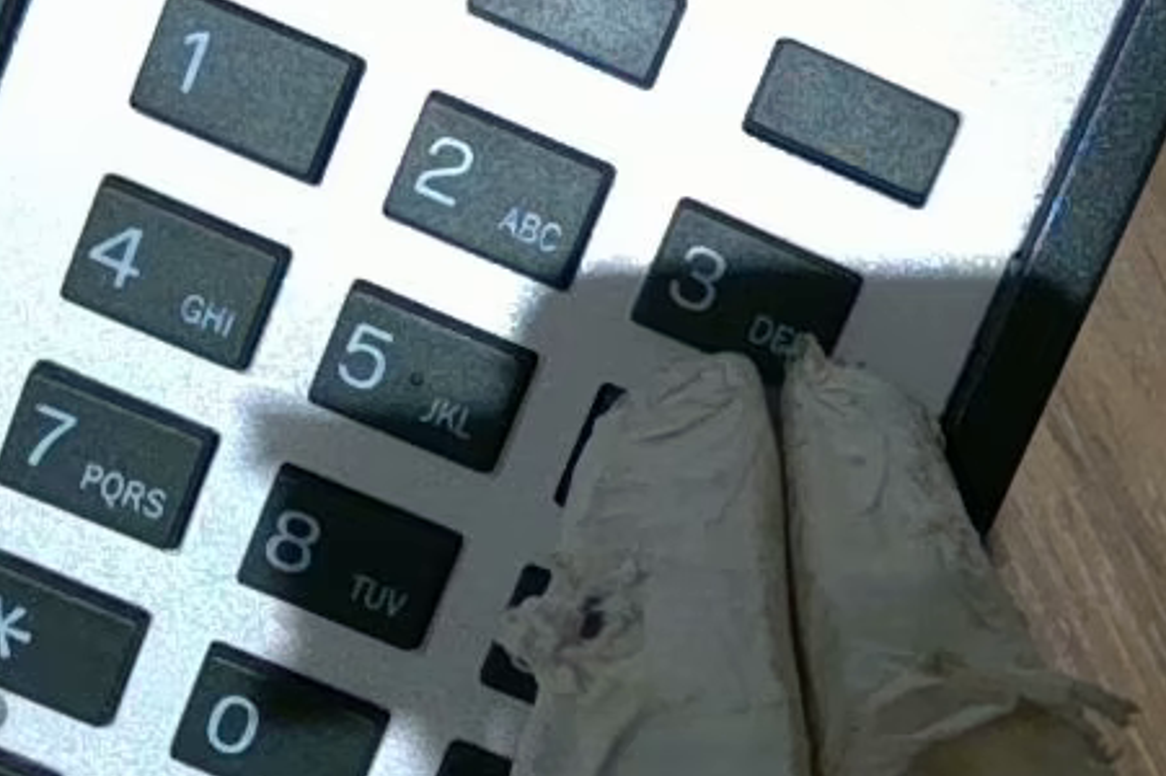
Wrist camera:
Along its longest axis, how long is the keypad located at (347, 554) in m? approx. 0.015m
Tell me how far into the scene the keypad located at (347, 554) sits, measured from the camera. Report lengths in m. approx. 0.129m
